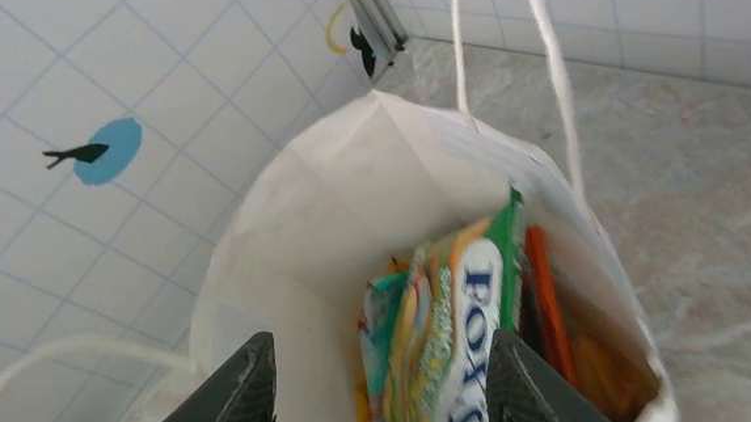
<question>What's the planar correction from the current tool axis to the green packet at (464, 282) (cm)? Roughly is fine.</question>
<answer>right by 4cm, down by 8cm</answer>
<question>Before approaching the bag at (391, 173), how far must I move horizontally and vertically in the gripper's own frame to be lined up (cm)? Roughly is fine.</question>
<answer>right by 1cm, down by 8cm</answer>
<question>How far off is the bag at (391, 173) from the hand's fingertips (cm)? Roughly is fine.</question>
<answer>25cm</answer>
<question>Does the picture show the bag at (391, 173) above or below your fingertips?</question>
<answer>above</answer>
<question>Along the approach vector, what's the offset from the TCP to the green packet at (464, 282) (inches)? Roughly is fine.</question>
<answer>5in</answer>
